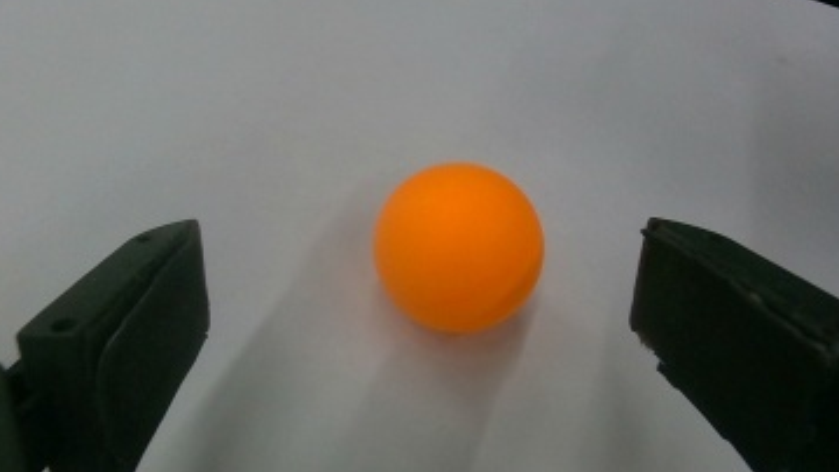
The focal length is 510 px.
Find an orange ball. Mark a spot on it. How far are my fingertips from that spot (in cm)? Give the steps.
Where the fingertips would meet: at (410, 246), depth ≈ 11.4 cm
Orange ball: at (459, 237), depth ≈ 10.5 cm
Forward = object depth - fingertip depth = 10.5 - 11.4 = -0.9 cm
Right of the fingertips ≈ 0.9 cm
Down from the fingertips ≈ -0.2 cm
Distance = √(forward² + right² + down²) = √((-0.9)² + 0.9² + (-0.2)²) = 1.3 cm
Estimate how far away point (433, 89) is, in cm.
19.7
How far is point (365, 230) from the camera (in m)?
0.150
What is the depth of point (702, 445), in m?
0.120
